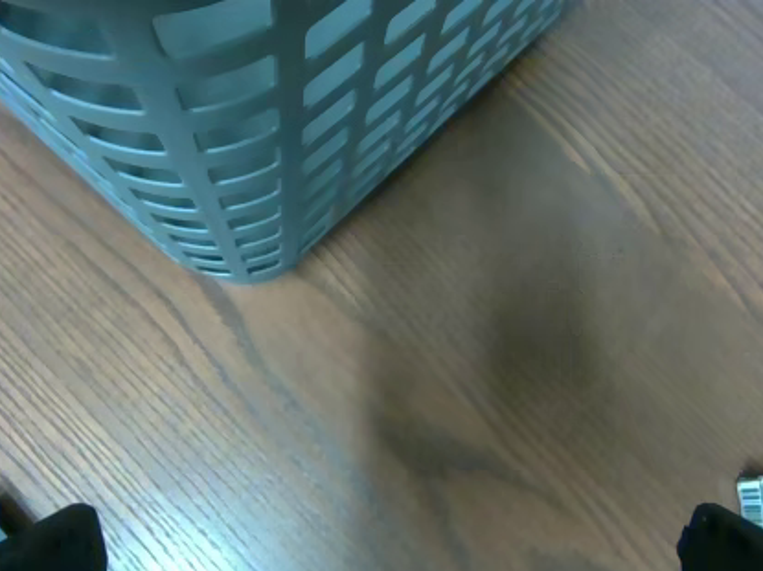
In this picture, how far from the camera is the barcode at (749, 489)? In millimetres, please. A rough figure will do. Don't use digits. Three hundred thirty-eight millimetres
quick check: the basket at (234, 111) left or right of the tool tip Left
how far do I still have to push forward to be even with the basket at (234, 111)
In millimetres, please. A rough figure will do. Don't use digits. One hundred one millimetres
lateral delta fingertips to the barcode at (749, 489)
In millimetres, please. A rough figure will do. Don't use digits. Right by two hundred six millimetres
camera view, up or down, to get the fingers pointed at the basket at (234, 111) Up
